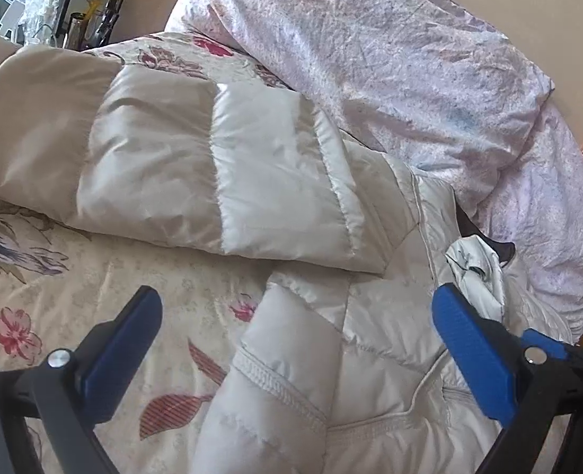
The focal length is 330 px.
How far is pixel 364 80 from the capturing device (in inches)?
17.36

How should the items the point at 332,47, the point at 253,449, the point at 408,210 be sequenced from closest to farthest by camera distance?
the point at 253,449
the point at 408,210
the point at 332,47

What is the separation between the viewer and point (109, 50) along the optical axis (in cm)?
27.3

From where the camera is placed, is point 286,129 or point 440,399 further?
point 286,129

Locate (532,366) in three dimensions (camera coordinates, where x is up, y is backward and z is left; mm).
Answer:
(-35, -60, -59)

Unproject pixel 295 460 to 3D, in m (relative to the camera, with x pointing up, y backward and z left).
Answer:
(-0.104, -0.125, -0.001)

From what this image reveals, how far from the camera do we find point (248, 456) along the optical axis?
0.386ft

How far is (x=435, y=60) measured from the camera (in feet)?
1.417

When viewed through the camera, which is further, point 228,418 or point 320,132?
point 320,132

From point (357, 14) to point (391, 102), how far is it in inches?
6.13

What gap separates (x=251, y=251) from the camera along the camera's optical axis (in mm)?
199

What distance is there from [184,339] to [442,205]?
38.8 centimetres

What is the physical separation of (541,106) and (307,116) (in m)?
0.527

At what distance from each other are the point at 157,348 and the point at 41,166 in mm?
122

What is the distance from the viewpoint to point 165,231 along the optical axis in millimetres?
179

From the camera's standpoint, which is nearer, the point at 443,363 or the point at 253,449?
the point at 253,449

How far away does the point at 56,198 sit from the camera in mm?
148

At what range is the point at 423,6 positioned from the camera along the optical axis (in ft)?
1.324

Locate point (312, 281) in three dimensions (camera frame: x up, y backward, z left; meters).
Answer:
(-0.030, -0.218, -0.014)

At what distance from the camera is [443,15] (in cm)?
40.9

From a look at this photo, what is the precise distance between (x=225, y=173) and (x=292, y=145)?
68mm

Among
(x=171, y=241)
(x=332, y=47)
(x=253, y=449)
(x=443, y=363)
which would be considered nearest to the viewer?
(x=253, y=449)

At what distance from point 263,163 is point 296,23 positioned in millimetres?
305
